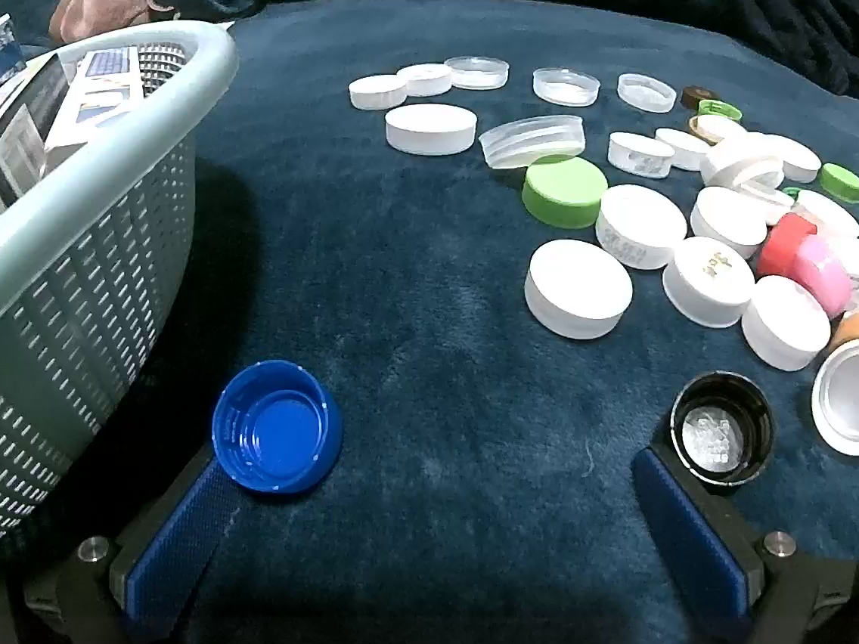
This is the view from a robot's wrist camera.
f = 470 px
[request] the green cap near (x=561, y=193) how wide
Report lengths in centimeters. A rough figure will do.
[reply] 3
[request] Which sits further from the lens, the dark blue blanket near (x=464, y=616) or the pink cap near (x=813, y=267)?
[reply] pink cap
[request] Depth of the green cap near (x=561, y=193) from the viewer (centimeters)? A rough figure will do.
[reply] 15
